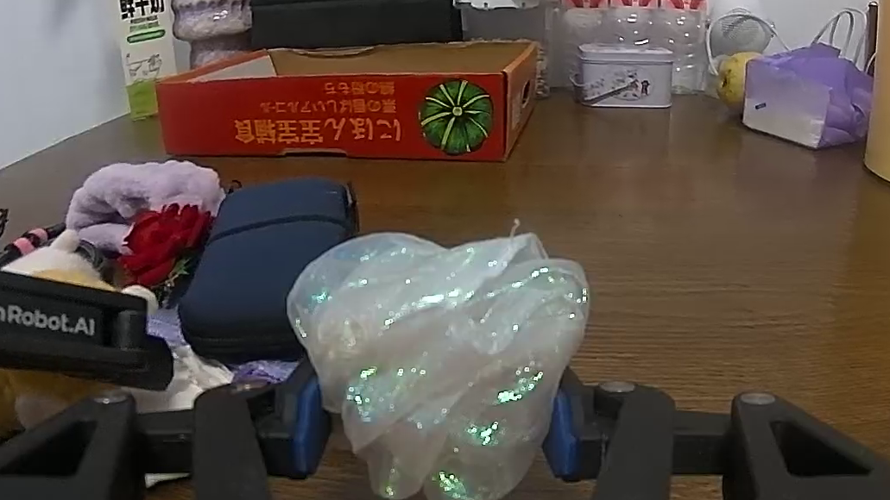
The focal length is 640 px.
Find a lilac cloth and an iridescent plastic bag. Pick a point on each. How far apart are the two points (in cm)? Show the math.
Lilac cloth: pixel (118, 192), depth: about 32.7 cm
Iridescent plastic bag: pixel (439, 356), depth: about 10.6 cm
Offset across the image: about 17.9 cm
Depth offset = 32.7 - 10.6 = 22.1 cm
Distance = sqrt(offset across the image^2 + depth offset^2) = sqrt(17.9^2 + 22.1^2) = 28.4 cm
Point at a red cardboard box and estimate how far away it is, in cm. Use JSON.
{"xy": [420, 99], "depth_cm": 48.9}
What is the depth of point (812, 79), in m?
0.497
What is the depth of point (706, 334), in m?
0.251
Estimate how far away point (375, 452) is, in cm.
10.7
